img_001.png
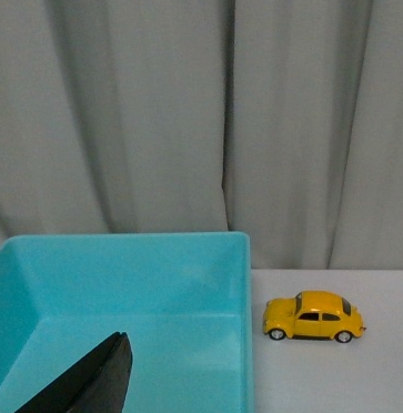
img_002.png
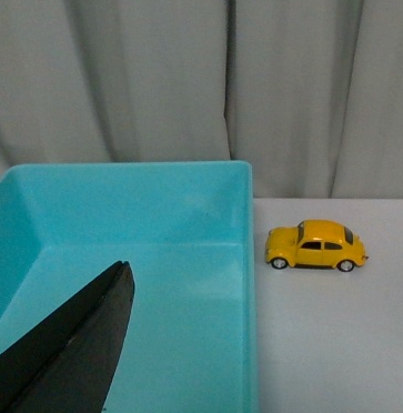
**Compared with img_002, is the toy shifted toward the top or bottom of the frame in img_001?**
Bottom.

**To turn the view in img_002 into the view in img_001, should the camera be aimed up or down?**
Up.

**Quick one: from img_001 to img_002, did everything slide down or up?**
Up.

